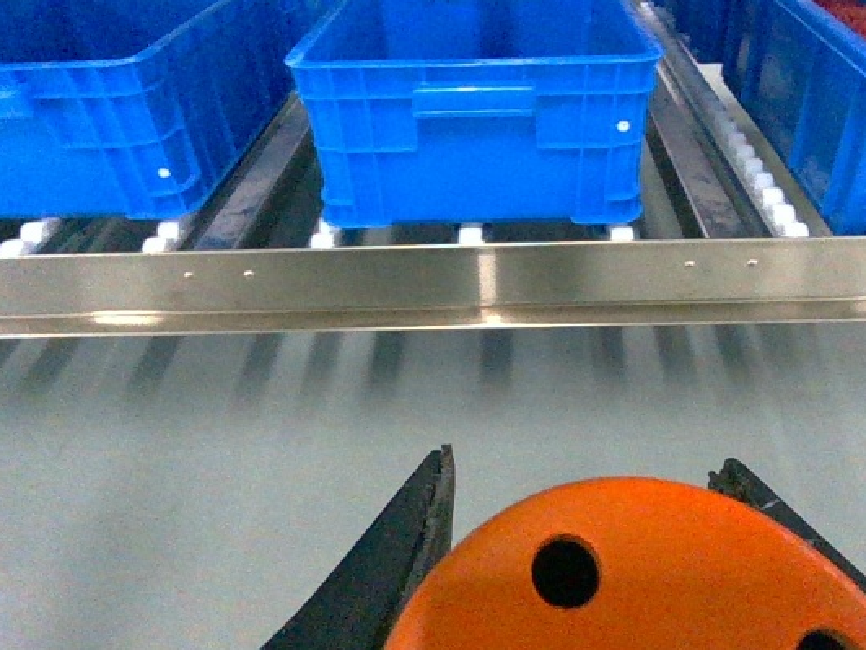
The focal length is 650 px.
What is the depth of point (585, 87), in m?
0.56
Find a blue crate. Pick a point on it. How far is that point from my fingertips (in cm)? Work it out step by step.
Where the fingertips would meet: pixel (560, 460), depth ≈ 10.1 cm
Blue crate: pixel (474, 92), depth ≈ 54.8 cm
Forward = object depth - fingertip depth = 54.8 - 10.1 = 44.7 cm
Right of the fingertips ≈ -3.2 cm
Down from the fingertips ≈ -20.9 cm
Total distance = sqrt(forward^2 + right^2 + down^2) = sqrt(44.7^2 + (-3.2)^2 + (-20.9)^2) = 49.4 cm
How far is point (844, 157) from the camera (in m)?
0.60
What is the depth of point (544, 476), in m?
0.83
